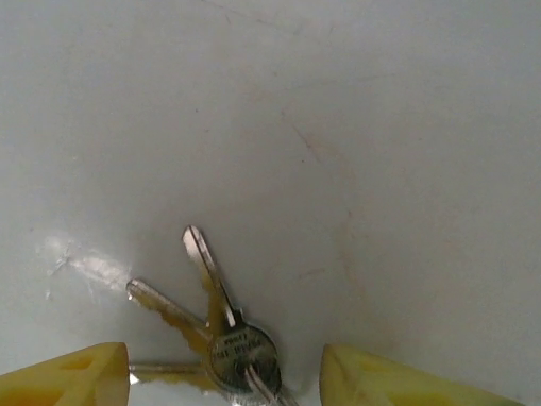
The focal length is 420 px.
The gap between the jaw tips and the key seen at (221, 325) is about 9 mm.
